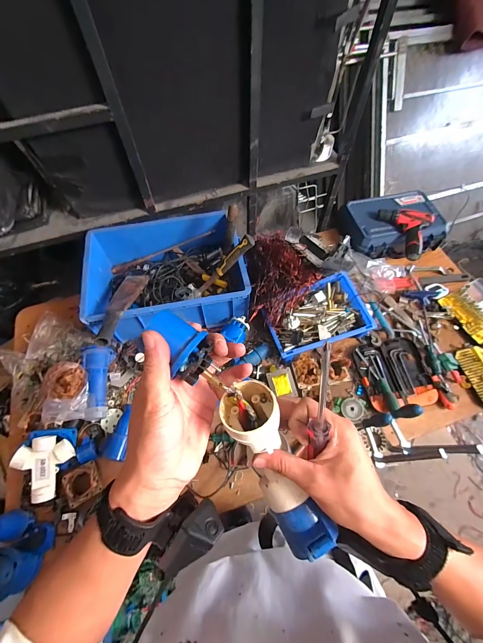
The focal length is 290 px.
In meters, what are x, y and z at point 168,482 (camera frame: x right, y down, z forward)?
(-0.057, 0.125, 0.223)

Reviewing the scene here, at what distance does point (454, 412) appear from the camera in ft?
2.79

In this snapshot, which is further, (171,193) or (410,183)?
(410,183)

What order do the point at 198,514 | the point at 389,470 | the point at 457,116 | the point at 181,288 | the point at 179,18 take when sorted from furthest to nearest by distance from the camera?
1. the point at 457,116
2. the point at 389,470
3. the point at 181,288
4. the point at 179,18
5. the point at 198,514

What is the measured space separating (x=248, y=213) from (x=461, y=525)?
1.75 metres

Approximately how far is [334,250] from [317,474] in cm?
85.5

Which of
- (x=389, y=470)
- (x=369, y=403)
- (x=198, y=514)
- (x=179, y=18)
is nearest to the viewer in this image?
(x=198, y=514)

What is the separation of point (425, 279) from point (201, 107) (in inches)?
38.14

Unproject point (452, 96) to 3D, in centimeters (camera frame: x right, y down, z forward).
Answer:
(124.1, -132.6, 168.2)

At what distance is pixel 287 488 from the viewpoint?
26.5cm

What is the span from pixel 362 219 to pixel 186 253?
67.6 cm

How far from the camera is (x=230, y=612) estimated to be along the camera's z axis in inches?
12.40

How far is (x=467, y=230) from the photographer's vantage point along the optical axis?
83.48 inches

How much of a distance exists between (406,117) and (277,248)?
146.3 cm

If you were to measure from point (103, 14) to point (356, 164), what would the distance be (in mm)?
1627

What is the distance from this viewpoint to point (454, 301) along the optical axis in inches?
39.93

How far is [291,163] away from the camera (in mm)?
1066

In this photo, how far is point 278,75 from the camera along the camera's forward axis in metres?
0.78

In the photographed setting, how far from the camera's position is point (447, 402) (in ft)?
2.80

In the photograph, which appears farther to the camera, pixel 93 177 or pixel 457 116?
pixel 457 116

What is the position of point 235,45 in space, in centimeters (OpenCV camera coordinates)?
(-1.4, -69.6, 72.0)

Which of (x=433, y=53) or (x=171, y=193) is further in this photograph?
(x=433, y=53)

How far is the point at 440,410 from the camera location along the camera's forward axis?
2.815 ft
